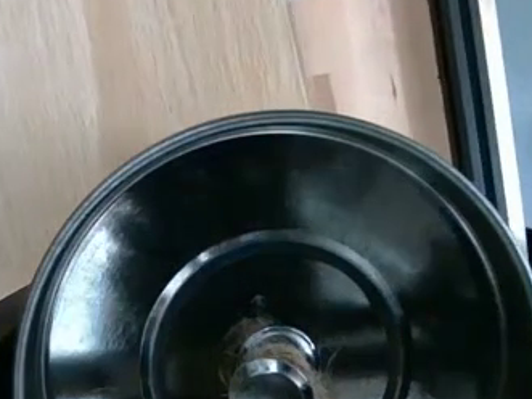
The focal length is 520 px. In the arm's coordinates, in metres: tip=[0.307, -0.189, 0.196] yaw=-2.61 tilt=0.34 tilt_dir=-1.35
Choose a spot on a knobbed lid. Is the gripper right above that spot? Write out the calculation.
Knobbed lid: at (280, 333)
Going straight down, the gripper lands at: (267, 290)
Error right in the image ≈ -0.005 m (measured in the arm's xy plane; from this camera angle, the point appears right of the landing spot)
Error up in the image ≈ 0.002 m
Image right, in the arm's axes = (cos(yaw), sin(yaw)) = (cos(-2.61), sin(-2.61)) = (-0.862, -0.507)
Image up, in the arm's axes = (-sin(yaw), cos(yaw)) = (0.507, -0.862)
Move = error right · image right + error up · image up = -0.005 · (-0.862, -0.507) + 0.002 · (0.507, -0.862) = (0.005, 0.001) m
New position = tip + move = (0.307, -0.189) + (0.005, 0.001) = (0.312, -0.188) m
Length of the move = √(0.005² + 0.001²) = 0.005 m
Lined up (within 0.02 m)? 0.005 < 0.02, so yes
